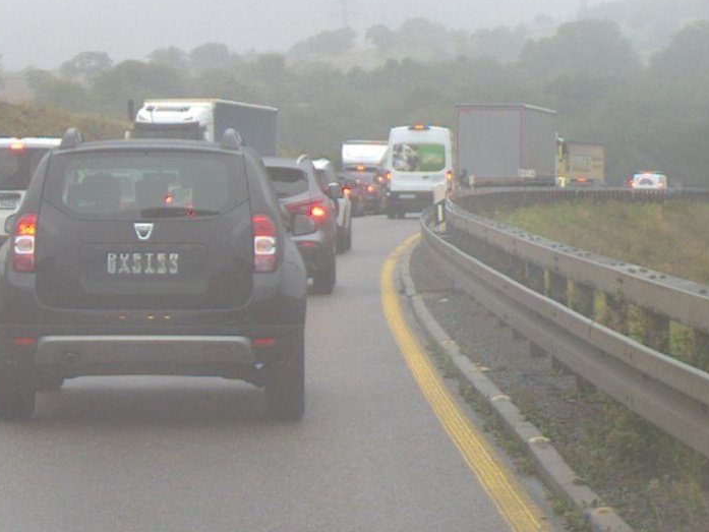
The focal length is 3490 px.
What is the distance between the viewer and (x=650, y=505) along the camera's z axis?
1580 centimetres

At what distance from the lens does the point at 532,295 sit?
52.8ft

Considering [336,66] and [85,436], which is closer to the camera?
[336,66]

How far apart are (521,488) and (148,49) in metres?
4.04

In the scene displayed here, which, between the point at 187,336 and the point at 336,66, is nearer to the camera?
the point at 336,66

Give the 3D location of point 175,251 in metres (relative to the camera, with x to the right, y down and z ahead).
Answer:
(-0.98, -0.08, 19.01)

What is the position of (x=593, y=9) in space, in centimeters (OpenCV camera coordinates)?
(110, -117, 1607)

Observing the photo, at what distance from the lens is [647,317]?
53.3 feet

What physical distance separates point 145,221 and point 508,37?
143 inches

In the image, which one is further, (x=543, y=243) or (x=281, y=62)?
(x=281, y=62)

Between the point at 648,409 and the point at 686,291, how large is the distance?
0.56 meters

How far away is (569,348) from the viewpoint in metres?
16.1

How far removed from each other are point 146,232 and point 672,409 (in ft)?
13.2

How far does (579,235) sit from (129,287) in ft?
11.7

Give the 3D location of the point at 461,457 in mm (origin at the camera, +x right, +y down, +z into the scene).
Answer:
(491, 876, 16081)

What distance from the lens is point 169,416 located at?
62.3ft

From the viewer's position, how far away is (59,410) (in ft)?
63.5

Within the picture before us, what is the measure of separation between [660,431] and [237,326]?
3645mm

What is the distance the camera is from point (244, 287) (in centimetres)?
1900

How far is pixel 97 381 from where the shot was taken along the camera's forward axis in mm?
19141

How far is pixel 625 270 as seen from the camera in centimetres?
1603
